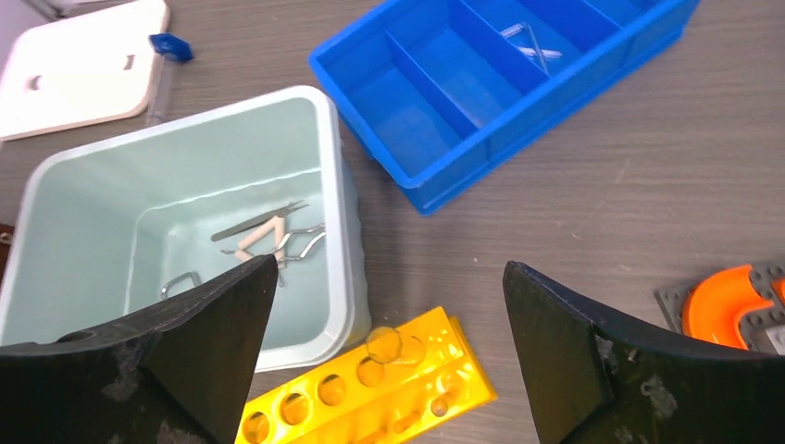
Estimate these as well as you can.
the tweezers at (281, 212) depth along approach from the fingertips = 21 centimetres
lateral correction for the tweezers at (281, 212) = Left
